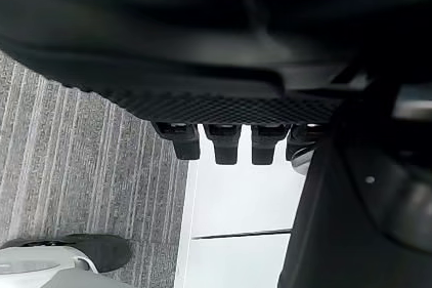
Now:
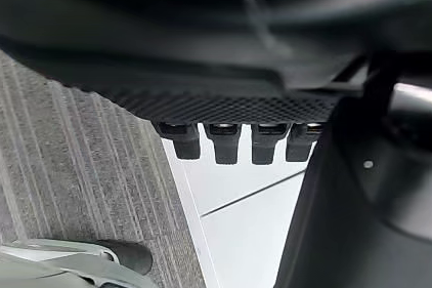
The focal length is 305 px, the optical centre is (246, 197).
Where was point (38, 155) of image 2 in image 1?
[73, 124]
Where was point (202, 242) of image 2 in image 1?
[183, 264]
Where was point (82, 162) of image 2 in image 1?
[108, 145]
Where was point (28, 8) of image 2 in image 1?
on the gripper
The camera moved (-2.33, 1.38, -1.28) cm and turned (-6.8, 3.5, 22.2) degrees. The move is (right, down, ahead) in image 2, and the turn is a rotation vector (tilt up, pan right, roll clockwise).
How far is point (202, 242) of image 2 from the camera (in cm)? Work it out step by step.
Same point in image 1: (183, 264)
Lens distortion: small
With the camera's turn undone = (183, 264) rotated by (6.8, -3.5, -22.2) degrees = (188, 250)
Parallax in x = 188 - 202 = -14 px
Pixels from centre = 188 - 246 = -58 px
Depth = (focal length · move right - pixels from centre · move ahead) / parallax = (305 · (-2.33) - (-58) · (-1.28)) / (-14) = (-710.65 - 74.24) / (-14) = -784.89 / (-14) = 56.1 cm
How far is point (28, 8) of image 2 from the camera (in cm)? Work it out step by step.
Same point in image 1: it moves with the camera, so can't triangulate
Depth ≈ 4.2 cm
